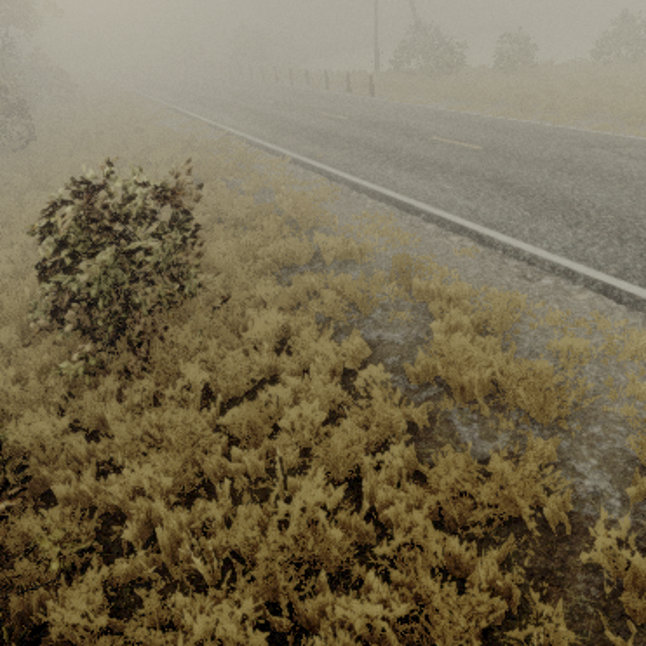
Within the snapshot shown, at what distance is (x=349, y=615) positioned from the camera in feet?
12.9

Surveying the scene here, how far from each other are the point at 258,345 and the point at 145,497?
2766 millimetres

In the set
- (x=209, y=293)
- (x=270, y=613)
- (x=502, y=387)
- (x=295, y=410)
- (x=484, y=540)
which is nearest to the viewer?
(x=270, y=613)

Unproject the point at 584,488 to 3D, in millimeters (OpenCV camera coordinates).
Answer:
(2286, 1430, 4979)

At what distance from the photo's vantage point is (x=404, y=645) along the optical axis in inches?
162

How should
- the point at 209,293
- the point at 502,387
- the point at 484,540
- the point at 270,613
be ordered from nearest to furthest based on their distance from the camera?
the point at 270,613 < the point at 484,540 < the point at 502,387 < the point at 209,293

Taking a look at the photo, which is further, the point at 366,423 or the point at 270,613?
the point at 366,423

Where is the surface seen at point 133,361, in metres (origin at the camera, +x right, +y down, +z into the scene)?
(-2.34, 0.45, 6.91)

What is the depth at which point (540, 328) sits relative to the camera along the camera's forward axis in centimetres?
723

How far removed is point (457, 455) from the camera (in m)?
5.05

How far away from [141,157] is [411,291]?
13.3 meters

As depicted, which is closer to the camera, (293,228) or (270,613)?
(270,613)

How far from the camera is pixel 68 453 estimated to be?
6.03 m

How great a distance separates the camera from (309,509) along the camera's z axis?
4724 mm

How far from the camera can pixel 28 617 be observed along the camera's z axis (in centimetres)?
446

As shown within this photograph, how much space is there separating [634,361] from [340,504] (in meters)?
3.77

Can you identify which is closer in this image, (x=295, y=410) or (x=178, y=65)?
(x=295, y=410)

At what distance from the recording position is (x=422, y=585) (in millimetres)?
4185

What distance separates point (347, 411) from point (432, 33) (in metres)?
30.1

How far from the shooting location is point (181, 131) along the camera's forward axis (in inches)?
917

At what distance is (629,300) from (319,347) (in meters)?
4.23
